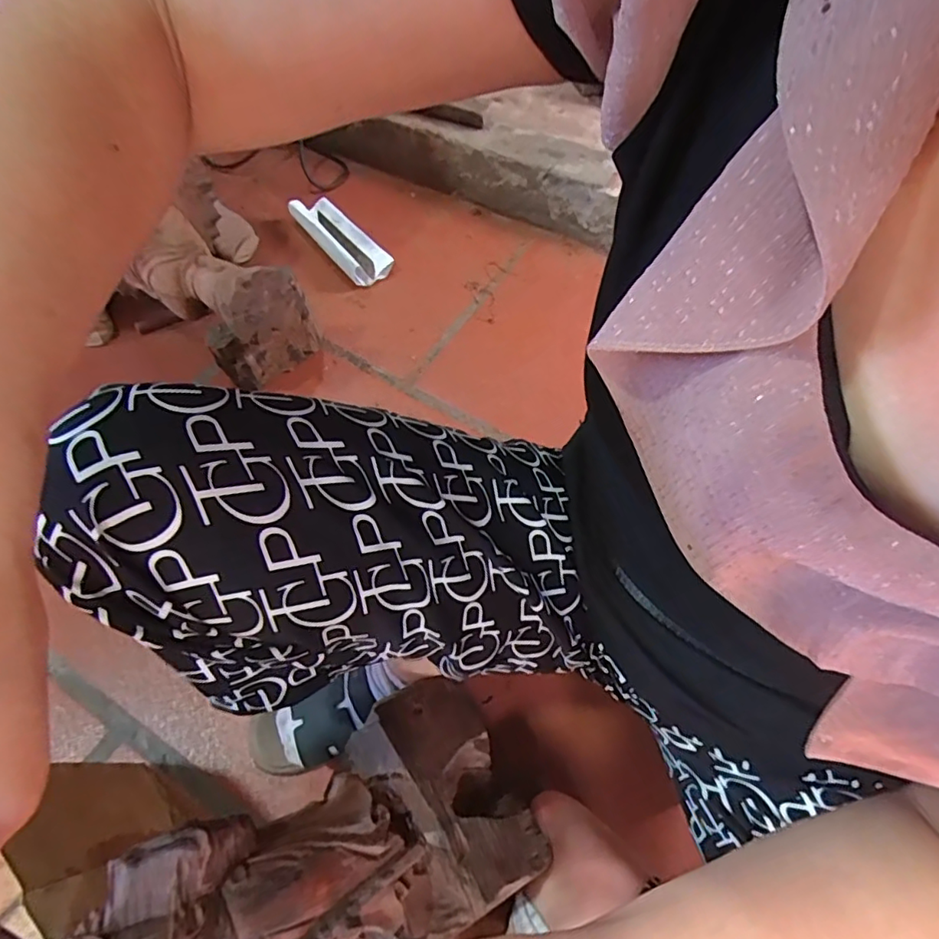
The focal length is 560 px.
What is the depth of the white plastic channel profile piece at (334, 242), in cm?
92.4
